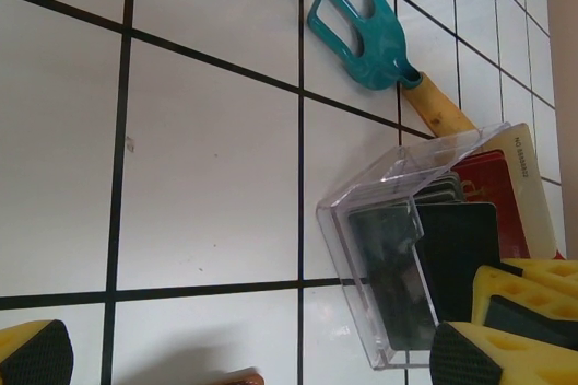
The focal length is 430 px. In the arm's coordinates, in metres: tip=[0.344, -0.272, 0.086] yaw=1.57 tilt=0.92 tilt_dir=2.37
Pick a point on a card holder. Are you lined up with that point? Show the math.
Card holder: at (252, 381)
Spot straight below the gripper: (100, 306)
Error right in the image: about 0.069 m
Error up in the image: about -0.038 m
Image right, in the arm's axes = (cos(yaw), sin(yaw)) = (cos(1.57), sin(1.57)) = (0.001, 1.000)
Image up, in the arm's axes = (-sin(yaw), cos(yaw)) = (-1.000, 0.001)
Move = error right * image right + error up * image up = 0.069 * (0.001, 1.000) + (-0.038) * (-1.000, 0.001) = (0.038, 0.069) m
Goal = tip + move = (0.344, -0.272) + (0.038, 0.069) = (0.382, -0.203) m
Length of the move = sqrt(0.038^2 + 0.069^2) = 0.079 m
Lined up (within 0.02 m)? 0.079 >= 0.02, so no
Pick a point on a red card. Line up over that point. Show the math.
Red card: at (485, 182)
Spot straight below the gripper: (100, 306)
Error right in the image: about 0.188 m
Error up in the image: about 0.055 m
Image right, in the arm's axes = (cos(yaw), sin(yaw)) = (cos(1.57), sin(1.57)) = (0.001, 1.000)
Image up, in the arm's axes = (-sin(yaw), cos(yaw)) = (-1.000, 0.001)
Move = error right * image right + error up * image up = 0.188 * (0.001, 1.000) + 0.055 * (-1.000, 0.001) = (-0.055, 0.188) m
Goal = tip + move = (0.344, -0.272) + (-0.055, 0.188) = (0.289, -0.084) m
Length of the move = sqrt((-0.055)^2 + 0.188^2) = 0.196 m
Lined up before the move (within 0.02 m)? 0.196 >= 0.02, so no
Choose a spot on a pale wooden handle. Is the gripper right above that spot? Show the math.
Pale wooden handle: at (441, 116)
Spot straight below the gripper: (100, 306)
Error right in the image: about 0.231 m
Error up in the image: about 0.111 m
Image right, in the arm's axes = (cos(yaw), sin(yaw)) = (cos(1.57), sin(1.57)) = (0.001, 1.000)
Image up, in the arm's axes = (-sin(yaw), cos(yaw)) = (-1.000, 0.001)
Move = error right * image right + error up * image up = 0.231 * (0.001, 1.000) + 0.111 * (-1.000, 0.001) = (-0.111, 0.231) m
Goal = tip + move = (0.344, -0.272) + (-0.111, 0.231) = (0.233, -0.041) m
Length of the move = sqrt((-0.111)^2 + 0.231^2) = 0.256 m
Lined up (within 0.02 m)? 0.256 >= 0.02, so no
